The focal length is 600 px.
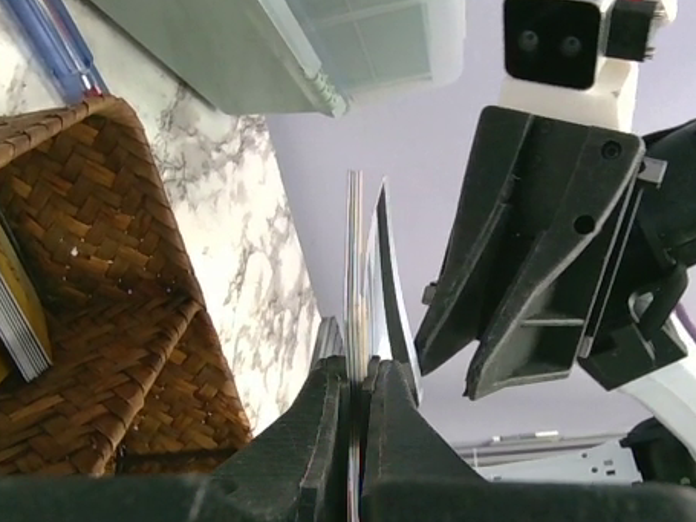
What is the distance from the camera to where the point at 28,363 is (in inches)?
9.09

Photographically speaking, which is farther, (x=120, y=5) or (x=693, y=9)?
(x=693, y=9)

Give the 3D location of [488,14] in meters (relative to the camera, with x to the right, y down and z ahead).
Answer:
(0.147, -0.255, 0.627)

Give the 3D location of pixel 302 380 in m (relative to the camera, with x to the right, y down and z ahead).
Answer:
(-0.053, 0.140, 0.701)

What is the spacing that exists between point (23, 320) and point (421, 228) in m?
0.589

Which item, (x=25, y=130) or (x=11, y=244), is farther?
(x=11, y=244)

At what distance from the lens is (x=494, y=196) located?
0.235 meters

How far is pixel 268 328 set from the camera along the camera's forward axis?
1.986ft

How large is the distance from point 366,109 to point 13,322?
53.1cm

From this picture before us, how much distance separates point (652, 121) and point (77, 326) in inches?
24.90

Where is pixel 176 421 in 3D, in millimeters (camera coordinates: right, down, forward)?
(-88, 83, 311)

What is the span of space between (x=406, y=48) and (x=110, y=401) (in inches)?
12.59

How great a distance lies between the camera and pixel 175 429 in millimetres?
314

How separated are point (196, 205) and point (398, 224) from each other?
348 mm

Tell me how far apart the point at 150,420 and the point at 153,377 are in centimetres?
10.2

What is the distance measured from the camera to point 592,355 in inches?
13.42

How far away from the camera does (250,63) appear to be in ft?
1.384

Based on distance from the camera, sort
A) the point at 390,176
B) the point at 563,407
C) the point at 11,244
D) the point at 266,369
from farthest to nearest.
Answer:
the point at 563,407, the point at 390,176, the point at 266,369, the point at 11,244

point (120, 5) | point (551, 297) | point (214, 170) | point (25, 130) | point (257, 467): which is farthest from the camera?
point (214, 170)

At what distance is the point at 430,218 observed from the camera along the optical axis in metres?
0.764

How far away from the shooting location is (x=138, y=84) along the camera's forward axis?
40.9 cm

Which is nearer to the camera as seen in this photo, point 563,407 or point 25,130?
point 25,130

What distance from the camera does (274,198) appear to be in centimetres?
67.8
